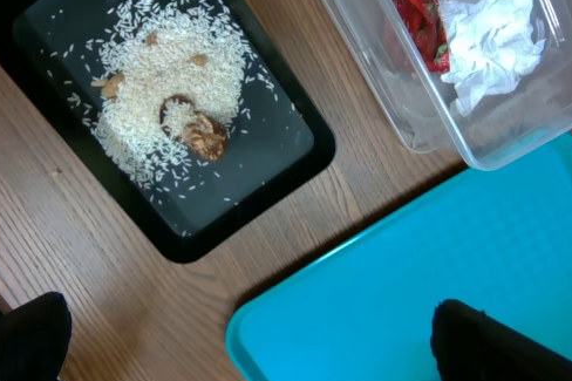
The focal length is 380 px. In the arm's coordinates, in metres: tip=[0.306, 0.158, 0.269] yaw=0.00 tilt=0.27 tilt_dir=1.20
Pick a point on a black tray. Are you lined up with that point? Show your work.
Black tray: pixel (281, 152)
Where the gripper would land: (224, 156)
Offset right in the image ≈ 0.055 m
Offset up in the image ≈ 0.004 m
Image right, in the arm's axes = (cos(yaw), sin(yaw)) = (cos(0.00), sin(0.00)) = (1.000, 0.000)
Image up, in the arm's axes = (-sin(yaw), cos(yaw)) = (0.000, 1.000)
Move = offset right · image right + offset up · image up = 0.055 · (1.000, 0.000) + 0.004 · (0.000, 1.000) = (0.055, 0.004) m
Goal = tip + move = (0.306, 0.158) + (0.055, 0.004) = (0.361, 0.162) m
Distance to move = √(0.055² + 0.004²) = 0.055 m
Lined up (within 0.02 m)? 0.055 ≥ 0.02, so no
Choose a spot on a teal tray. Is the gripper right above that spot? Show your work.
Teal tray: pixel (503, 243)
Where the gripper would land: (224, 156)
Offset right in the image ≈ 0.298 m
Offset up in the image ≈ -0.094 m
Image right, in the arm's axes = (cos(yaw), sin(yaw)) = (cos(0.00), sin(0.00)) = (1.000, 0.000)
Image up, in the arm's axes = (-sin(yaw), cos(yaw)) = (0.000, 1.000)
Move = offset right · image right + offset up · image up = 0.298 · (1.000, 0.000) + (-0.094) · (0.000, 1.000) = (0.298, -0.094) m
Goal = tip + move = (0.306, 0.158) + (0.298, -0.094) = (0.604, 0.064) m
Distance to move = √(0.298² + (-0.094)²) = 0.312 m
Lined up (within 0.02 m)? 0.312 ≥ 0.02, so no
